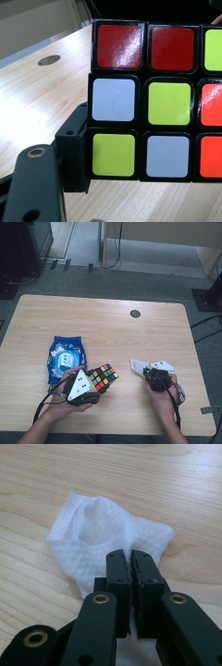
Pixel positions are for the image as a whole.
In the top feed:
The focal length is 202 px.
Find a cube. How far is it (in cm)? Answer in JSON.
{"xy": [168, 100], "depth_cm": 7.9}
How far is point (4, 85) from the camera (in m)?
0.37
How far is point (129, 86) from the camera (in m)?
0.08
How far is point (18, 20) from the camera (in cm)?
140.7
